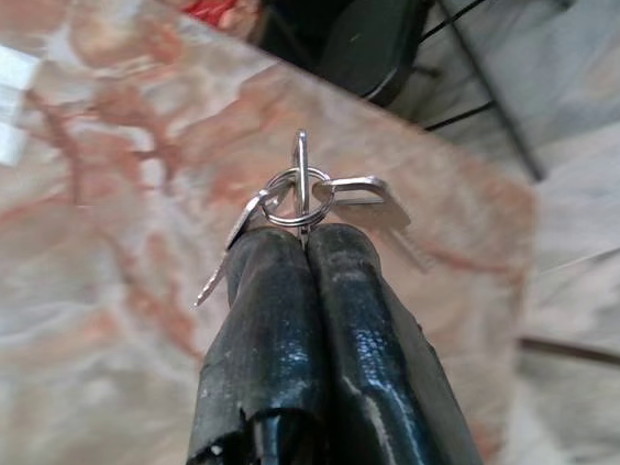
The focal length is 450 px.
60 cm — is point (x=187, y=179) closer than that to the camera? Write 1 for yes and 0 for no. 1
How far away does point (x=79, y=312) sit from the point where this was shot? That's 37.9 cm.
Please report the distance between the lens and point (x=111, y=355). The camera is 38.2 cm from point (x=111, y=355).
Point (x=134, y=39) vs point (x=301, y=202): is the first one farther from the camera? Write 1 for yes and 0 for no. 1
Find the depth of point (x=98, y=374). I'd estimate 37.6 cm.
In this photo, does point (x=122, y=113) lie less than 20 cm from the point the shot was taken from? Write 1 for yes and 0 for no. 0
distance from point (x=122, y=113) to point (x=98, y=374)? Somewhere around 24.3 cm.
